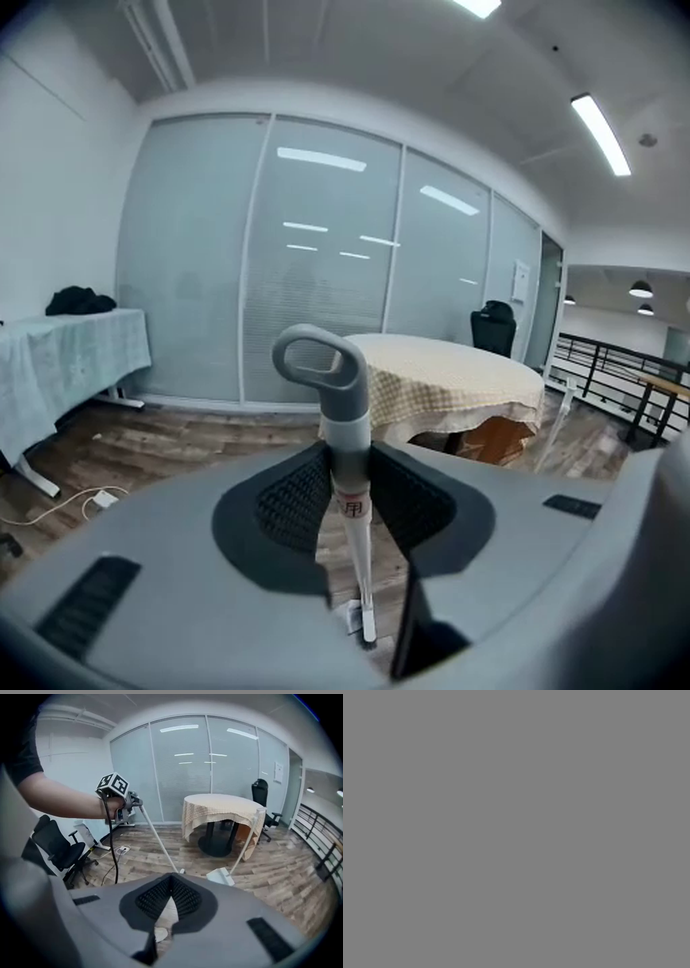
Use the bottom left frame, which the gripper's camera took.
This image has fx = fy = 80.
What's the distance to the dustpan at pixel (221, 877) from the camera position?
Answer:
about 76.7 cm
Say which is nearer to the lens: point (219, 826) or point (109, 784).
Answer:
point (109, 784)
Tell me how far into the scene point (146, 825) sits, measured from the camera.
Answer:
about 210.8 cm
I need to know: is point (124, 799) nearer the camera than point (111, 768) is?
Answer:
yes
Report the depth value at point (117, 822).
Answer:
about 23.5 cm
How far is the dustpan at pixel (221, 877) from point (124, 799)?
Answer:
about 107.9 cm
